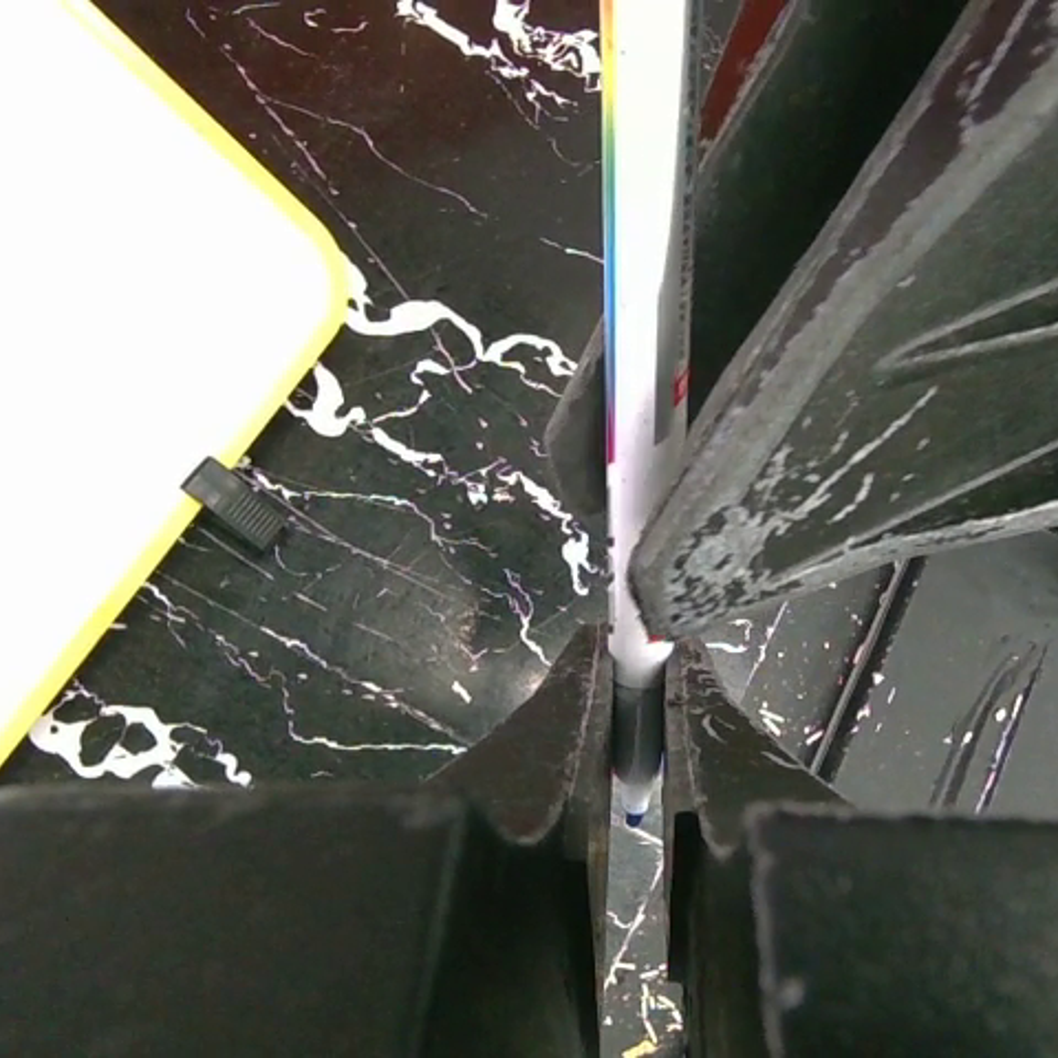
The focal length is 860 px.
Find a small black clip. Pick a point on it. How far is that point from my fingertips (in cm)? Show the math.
Where the fingertips would meet: at (635, 648), depth ≈ 14.9 cm
Small black clip: at (236, 503), depth ≈ 25.8 cm
Ahead = object depth - fingertip depth = 25.8 - 14.9 = 10.9 cm
Right of the fingertips ≈ -12.2 cm
Down from the fingertips ≈ -2.9 cm
Distance = √(ahead² + right² + down²) = √(10.9² + (-12.2)² + (-2.9)²) = 16.6 cm
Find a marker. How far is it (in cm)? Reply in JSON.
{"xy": [644, 331], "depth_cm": 10.0}
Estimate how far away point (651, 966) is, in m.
0.306
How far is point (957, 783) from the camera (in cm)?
32.8
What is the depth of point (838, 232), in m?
0.082
